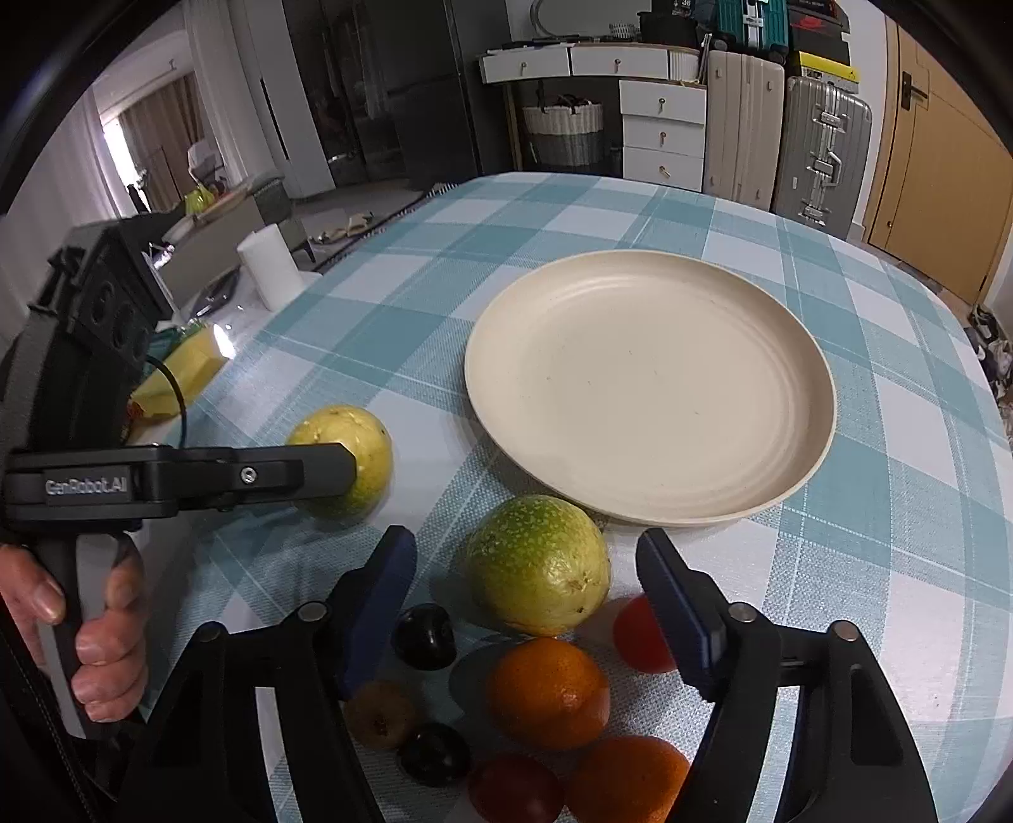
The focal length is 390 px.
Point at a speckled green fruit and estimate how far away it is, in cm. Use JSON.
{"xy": [536, 558], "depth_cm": 10.8}
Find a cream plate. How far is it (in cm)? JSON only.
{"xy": [649, 384], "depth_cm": 19.9}
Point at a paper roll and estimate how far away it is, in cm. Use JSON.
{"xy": [265, 255], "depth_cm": 42.9}
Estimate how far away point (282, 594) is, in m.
0.15
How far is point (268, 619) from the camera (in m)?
0.14
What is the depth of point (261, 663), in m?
0.06
